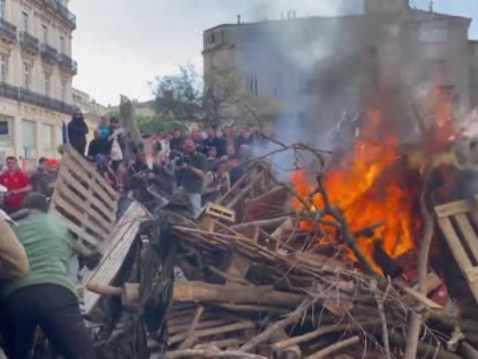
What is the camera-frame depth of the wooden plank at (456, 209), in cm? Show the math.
Edge pixels: (434, 212), (472, 204)
Physical size parallel to the image plane ≈ 36.0 cm
Size in pixels = √((472 - 434)² + (212 - 204)²) = 39 px
Focal length ≈ 650 px
Depth = focal length · physical size / size in pixels = 650 · 36.0 / 39 = 600.0 cm
